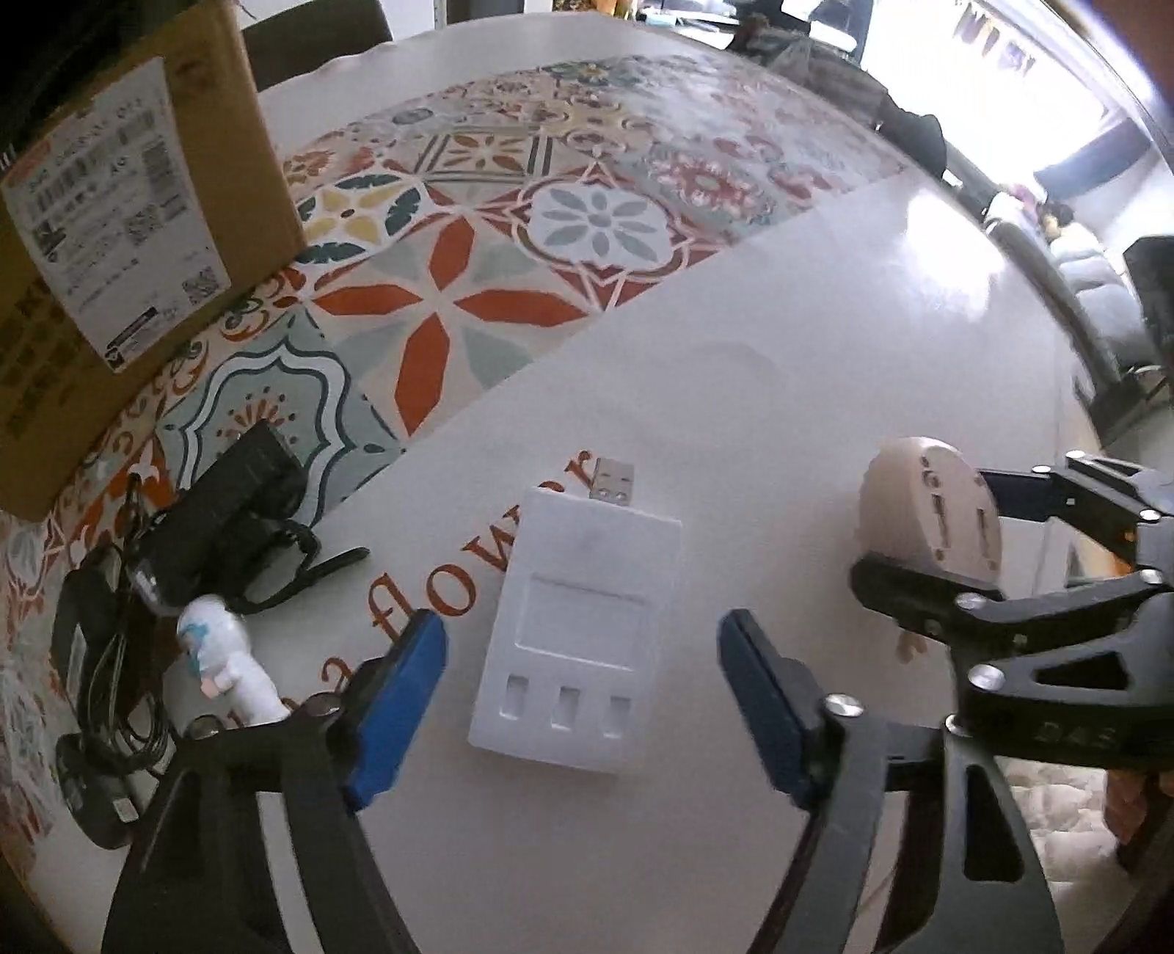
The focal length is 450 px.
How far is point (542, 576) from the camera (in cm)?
12.2
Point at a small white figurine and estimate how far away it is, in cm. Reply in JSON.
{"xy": [213, 637], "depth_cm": 9.6}
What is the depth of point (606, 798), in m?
0.118
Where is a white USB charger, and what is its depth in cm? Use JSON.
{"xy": [569, 680], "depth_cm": 11.4}
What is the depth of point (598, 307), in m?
0.174
